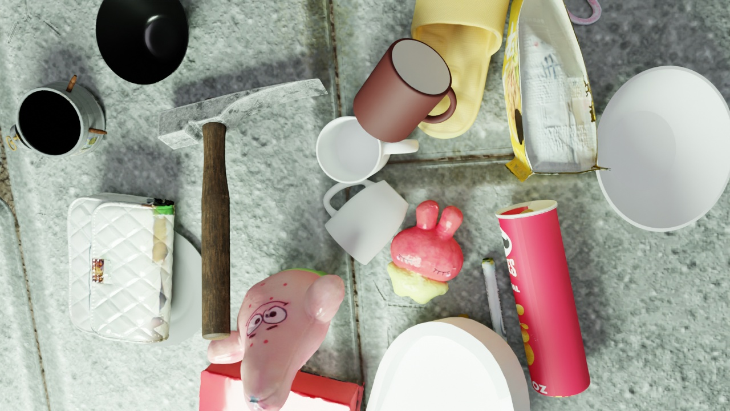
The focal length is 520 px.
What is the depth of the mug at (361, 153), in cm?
61.4
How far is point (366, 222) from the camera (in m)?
0.613
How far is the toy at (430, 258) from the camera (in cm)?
64.5
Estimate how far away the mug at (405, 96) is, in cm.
55.1
